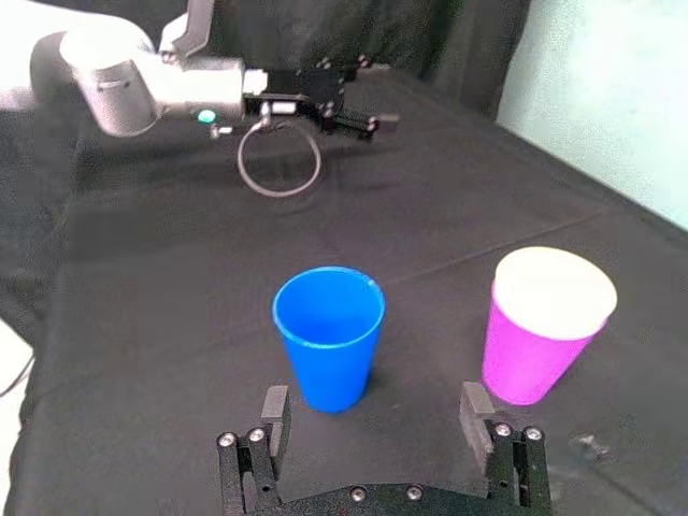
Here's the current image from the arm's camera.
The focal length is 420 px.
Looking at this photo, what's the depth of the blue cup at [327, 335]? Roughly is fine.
30 centimeters

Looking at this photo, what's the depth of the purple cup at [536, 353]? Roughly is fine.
24 centimeters

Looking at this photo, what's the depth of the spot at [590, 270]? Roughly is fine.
25 centimeters

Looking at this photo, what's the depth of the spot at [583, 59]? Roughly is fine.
78 centimeters

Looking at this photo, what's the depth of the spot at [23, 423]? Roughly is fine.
29 centimeters

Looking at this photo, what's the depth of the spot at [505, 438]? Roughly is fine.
15 centimeters

